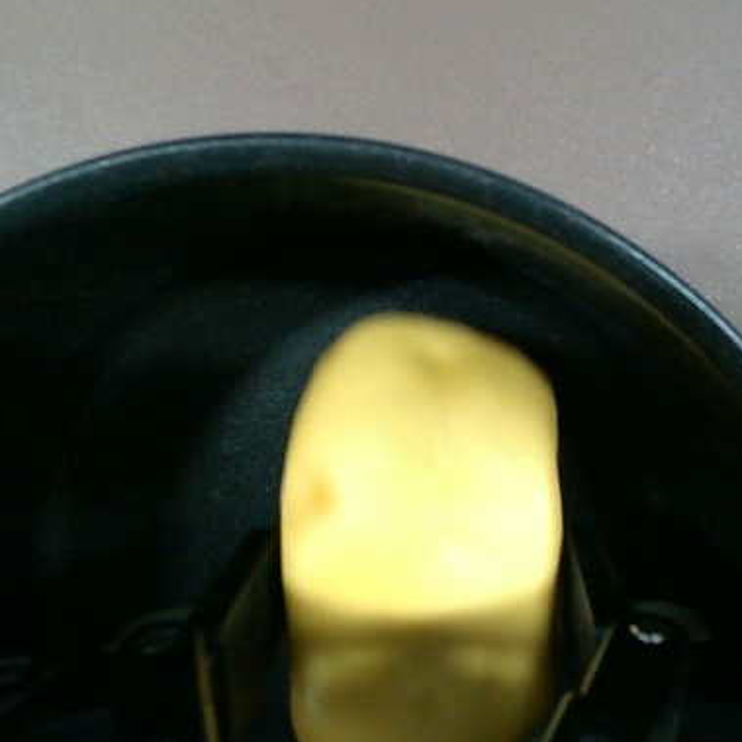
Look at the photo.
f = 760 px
Operator: How far above or below the gripper's pointing line does the yellow-orange potato located at (416, 537) sit in the in-hand camera (centimetres)? Round it. Tell me briefly.
Robot: Jog 2 centimeters up.
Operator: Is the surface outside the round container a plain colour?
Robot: Yes, a plain greyish brown.
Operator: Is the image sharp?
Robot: No, it's rather blurry and grainy, with a bright patch in the middle.
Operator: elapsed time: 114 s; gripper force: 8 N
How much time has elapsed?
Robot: 114 s
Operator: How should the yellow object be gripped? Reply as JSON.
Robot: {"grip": "close the jaws on its left and right sides", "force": "gentle but firm", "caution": "its smooth, rounded surface may slip"}
